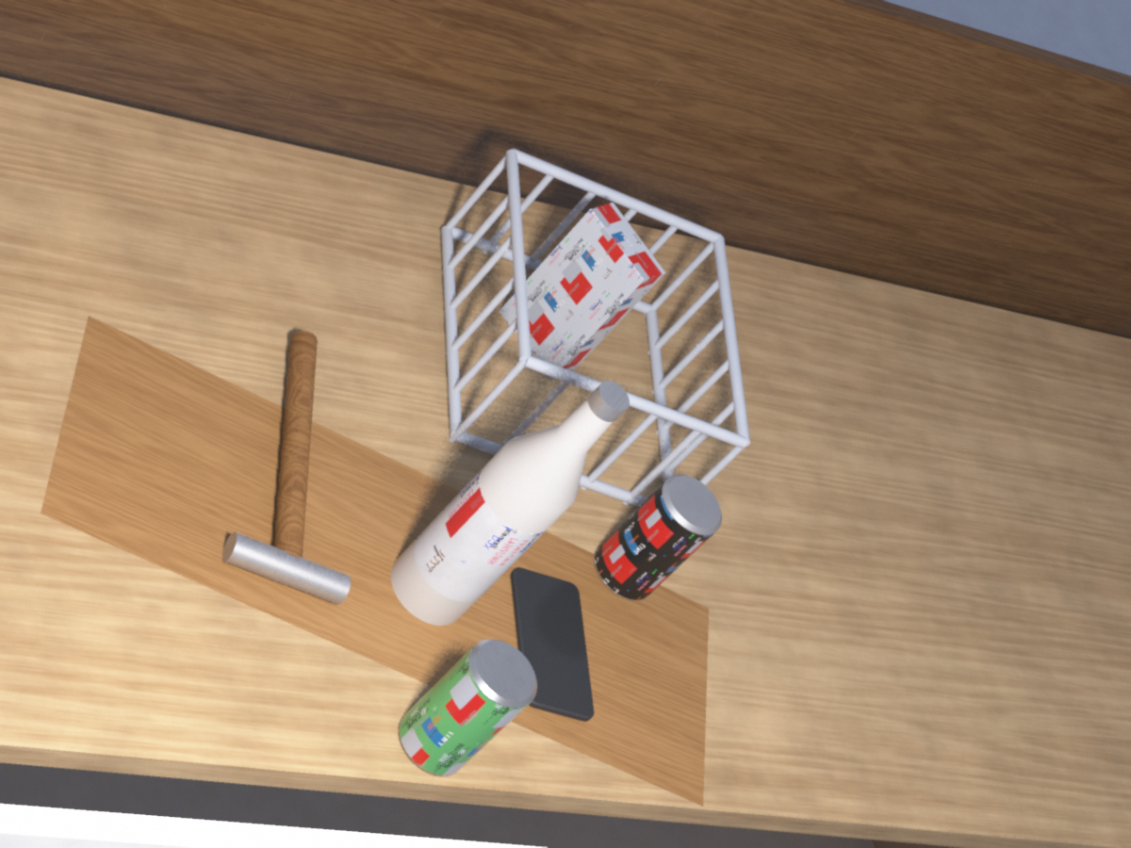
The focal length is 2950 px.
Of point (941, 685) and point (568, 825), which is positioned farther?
point (568, 825)

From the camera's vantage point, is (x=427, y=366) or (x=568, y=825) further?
(x=568, y=825)

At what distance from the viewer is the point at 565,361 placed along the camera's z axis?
2866 mm

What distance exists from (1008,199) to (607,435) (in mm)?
712

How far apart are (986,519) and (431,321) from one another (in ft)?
2.267

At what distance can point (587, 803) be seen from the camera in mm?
2591

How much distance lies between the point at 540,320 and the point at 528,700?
0.547m

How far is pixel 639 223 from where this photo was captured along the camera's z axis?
10.598ft

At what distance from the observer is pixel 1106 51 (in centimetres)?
569.7

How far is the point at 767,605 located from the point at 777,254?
598mm

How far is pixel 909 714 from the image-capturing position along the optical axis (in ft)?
9.497

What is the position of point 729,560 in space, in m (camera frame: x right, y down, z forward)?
(0.160, 0.133, 2.879)

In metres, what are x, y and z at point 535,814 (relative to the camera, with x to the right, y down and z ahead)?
(-0.037, 0.486, 3.673)

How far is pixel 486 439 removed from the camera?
109.55 inches

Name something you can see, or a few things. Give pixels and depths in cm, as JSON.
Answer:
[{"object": "hammer", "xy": [292, 493], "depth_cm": 256.2}, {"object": "can", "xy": [467, 707], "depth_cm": 243.0}]

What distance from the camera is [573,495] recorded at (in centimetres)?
249.7

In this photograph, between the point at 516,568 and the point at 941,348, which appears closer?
the point at 516,568

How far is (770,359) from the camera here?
3.108 m
